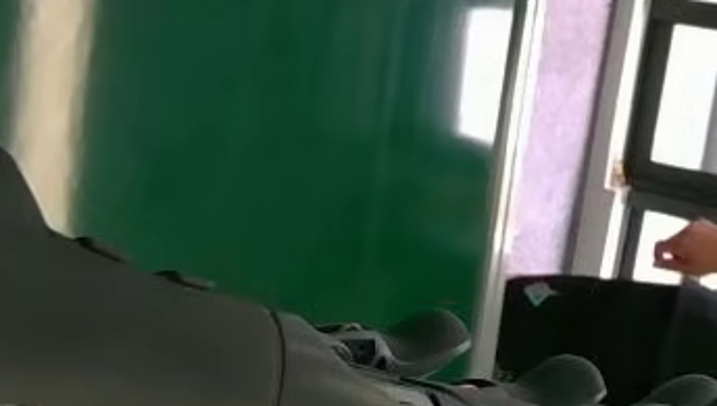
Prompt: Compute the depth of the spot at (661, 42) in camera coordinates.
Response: About 2.682 metres

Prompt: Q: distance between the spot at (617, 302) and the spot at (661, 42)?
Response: About 1.829 metres

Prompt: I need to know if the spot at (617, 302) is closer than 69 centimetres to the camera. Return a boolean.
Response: False

